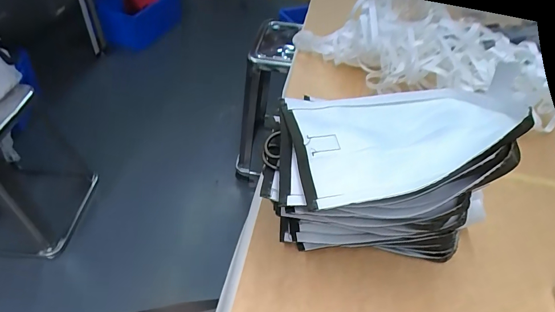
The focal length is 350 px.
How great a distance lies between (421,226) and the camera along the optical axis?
309mm

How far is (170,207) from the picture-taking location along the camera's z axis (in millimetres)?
1441

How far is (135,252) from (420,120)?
4.515 ft

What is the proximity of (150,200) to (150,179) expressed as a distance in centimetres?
9.0

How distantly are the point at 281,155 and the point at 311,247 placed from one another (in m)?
0.102

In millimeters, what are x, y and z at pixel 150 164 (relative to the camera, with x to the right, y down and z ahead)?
(-520, 34, 1422)

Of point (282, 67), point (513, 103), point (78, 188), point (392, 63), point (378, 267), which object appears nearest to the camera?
point (513, 103)

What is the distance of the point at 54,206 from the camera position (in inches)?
47.21

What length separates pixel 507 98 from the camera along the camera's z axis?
292 millimetres

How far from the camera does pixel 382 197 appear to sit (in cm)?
25.0

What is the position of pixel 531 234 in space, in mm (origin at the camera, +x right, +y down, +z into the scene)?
(282, 87, 385)

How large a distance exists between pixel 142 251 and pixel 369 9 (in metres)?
1.314

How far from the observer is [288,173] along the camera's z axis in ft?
0.946

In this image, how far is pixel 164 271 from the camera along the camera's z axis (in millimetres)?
1378

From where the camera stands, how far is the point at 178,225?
1.398 meters

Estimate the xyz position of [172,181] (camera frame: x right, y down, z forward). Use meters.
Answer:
(-0.423, 0.103, 1.403)

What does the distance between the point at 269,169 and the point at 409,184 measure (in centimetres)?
11.6

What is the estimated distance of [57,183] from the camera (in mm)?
1250

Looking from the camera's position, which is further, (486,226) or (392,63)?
(392,63)

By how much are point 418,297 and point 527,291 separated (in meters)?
0.111

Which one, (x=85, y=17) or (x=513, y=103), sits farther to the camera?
(x=85, y=17)

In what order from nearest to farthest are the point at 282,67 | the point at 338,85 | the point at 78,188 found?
the point at 338,85 < the point at 282,67 < the point at 78,188

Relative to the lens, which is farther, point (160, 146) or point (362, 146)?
point (160, 146)
